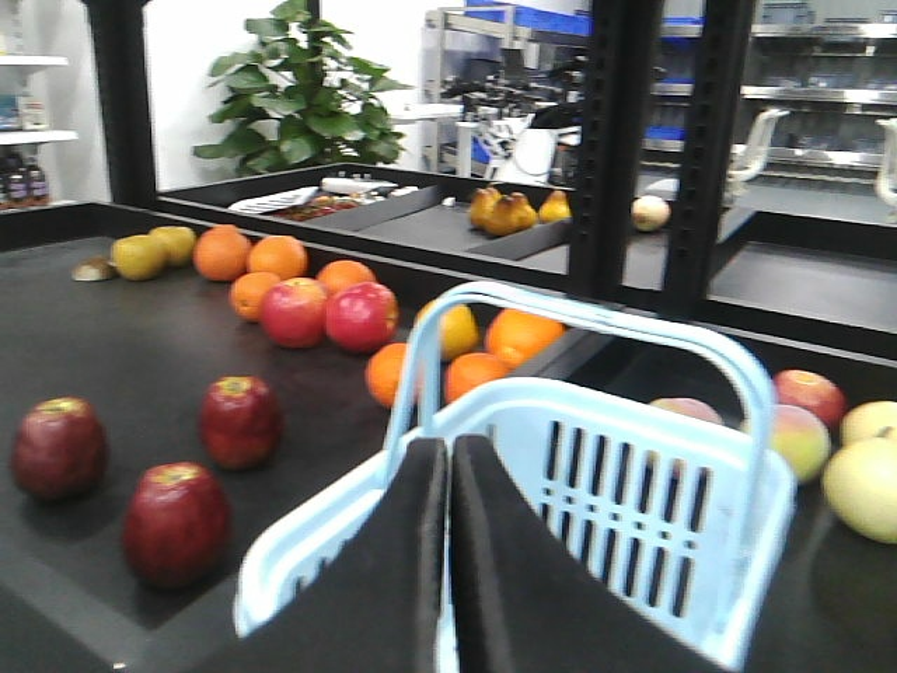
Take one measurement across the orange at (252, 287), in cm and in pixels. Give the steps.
Real size ≈ 6.8 cm
Endpoints: (238, 313), (261, 272)
Apparent size = √((261 − 238)² + (313 − 272)²) = 47 px
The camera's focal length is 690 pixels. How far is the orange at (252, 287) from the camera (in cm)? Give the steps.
Depth = focal length × real size ÷ apparent size = 690 × 6.8 ÷ 47 = 99.8 cm
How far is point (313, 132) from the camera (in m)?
2.81
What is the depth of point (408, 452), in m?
0.11
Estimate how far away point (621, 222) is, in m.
0.95
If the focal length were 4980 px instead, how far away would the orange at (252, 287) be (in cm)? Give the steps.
Depth = focal length × real size ÷ apparent size = 4980 × 6.8 ÷ 47 = 720.5 cm
